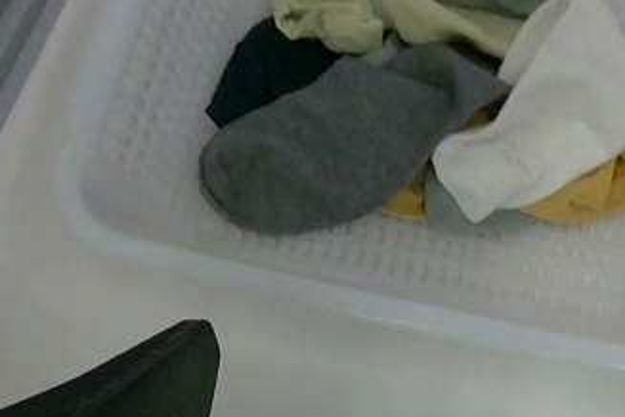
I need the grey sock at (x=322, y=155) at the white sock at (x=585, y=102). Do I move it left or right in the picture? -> right
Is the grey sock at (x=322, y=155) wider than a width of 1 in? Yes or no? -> Yes
